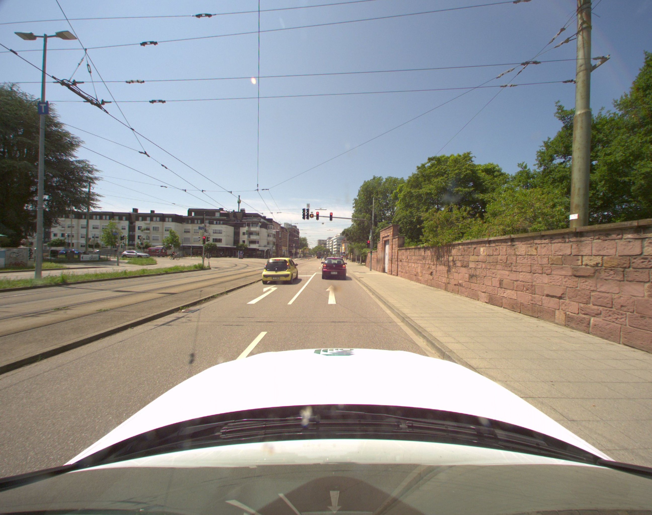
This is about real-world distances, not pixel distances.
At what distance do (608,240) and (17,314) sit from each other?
1234 centimetres

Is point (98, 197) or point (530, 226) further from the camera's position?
point (98, 197)

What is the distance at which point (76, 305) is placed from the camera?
272 inches

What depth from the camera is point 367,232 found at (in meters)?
37.3

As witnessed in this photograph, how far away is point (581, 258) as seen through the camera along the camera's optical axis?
4.56 meters

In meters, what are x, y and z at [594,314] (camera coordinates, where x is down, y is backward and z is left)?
(1.03, -4.33, -4.69)

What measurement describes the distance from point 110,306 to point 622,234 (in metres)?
11.4

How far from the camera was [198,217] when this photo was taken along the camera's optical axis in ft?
247

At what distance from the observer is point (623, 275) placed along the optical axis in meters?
3.90

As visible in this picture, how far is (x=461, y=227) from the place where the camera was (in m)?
9.80

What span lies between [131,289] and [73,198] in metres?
29.9

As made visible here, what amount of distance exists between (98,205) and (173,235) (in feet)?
115

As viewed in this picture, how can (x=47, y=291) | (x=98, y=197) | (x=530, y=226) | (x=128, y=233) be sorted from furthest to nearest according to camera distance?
(x=128, y=233) → (x=98, y=197) → (x=47, y=291) → (x=530, y=226)

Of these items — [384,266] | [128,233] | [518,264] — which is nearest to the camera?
[518,264]

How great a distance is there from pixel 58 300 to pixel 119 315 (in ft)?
11.5

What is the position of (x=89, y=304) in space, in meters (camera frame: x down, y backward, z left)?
(1.38, -7.11, 7.02)

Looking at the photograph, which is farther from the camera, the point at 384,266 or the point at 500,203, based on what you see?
the point at 384,266

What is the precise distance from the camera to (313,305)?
7515 millimetres

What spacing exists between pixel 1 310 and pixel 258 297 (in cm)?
624

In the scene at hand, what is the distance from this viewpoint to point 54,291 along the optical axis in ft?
29.3

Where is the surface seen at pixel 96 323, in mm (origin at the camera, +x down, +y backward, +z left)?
(1418, -5174, 4960)

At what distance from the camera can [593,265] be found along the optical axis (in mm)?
4355

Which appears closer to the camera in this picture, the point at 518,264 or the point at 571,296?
the point at 571,296
